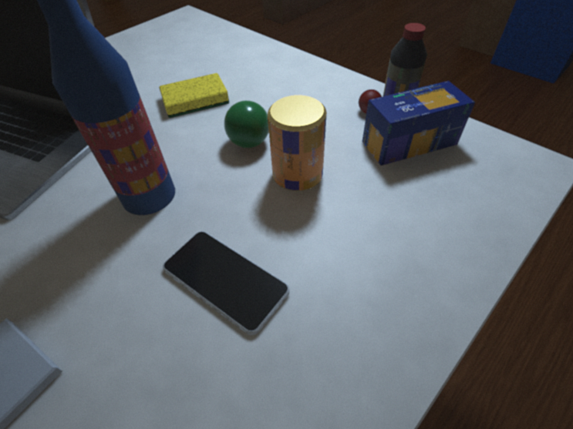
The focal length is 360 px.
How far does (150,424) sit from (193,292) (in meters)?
0.133

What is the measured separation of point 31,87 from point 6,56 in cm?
5.8

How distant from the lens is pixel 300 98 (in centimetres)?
46.8

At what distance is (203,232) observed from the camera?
46.0cm

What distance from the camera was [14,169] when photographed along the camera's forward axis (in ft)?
1.794

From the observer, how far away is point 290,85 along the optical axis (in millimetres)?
696

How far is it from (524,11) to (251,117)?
2.179 metres

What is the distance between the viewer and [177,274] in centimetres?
42.2

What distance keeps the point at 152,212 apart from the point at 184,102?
0.233 metres

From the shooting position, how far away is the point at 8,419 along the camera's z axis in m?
0.328

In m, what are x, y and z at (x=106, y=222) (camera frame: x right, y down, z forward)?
(-0.243, 0.010, 0.488)

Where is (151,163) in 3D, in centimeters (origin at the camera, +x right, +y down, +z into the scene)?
(-16.7, -6.3, 44.7)

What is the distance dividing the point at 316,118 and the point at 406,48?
0.236 meters

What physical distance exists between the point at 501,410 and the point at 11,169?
4.215ft

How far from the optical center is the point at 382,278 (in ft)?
1.376

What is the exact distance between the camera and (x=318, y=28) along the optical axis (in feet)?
8.655

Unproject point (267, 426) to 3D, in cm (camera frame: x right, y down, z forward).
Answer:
(-1.7, 19.1, 32.5)

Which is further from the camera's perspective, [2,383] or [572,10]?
[572,10]

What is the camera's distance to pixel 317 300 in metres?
0.404
